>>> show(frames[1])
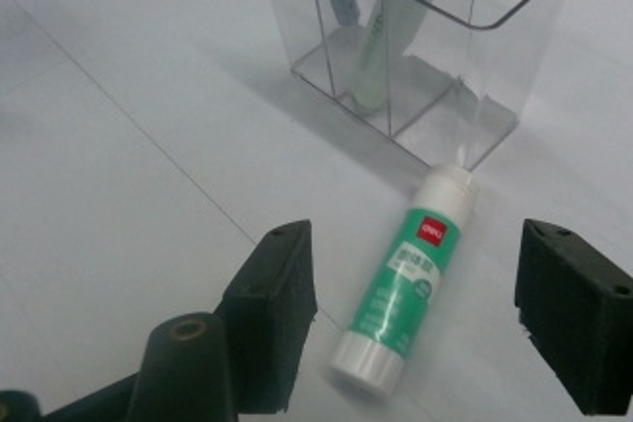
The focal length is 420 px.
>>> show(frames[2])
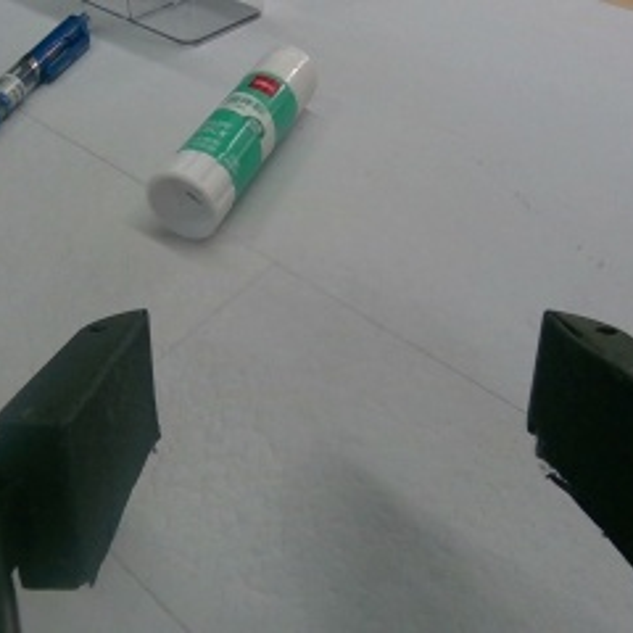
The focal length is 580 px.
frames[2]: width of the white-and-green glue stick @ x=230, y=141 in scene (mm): 25
